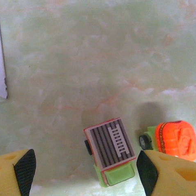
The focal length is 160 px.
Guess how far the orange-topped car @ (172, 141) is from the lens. 11.4 centimetres
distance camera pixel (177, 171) 6.9 centimetres
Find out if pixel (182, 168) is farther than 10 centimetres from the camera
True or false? false
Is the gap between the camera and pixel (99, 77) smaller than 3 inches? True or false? false
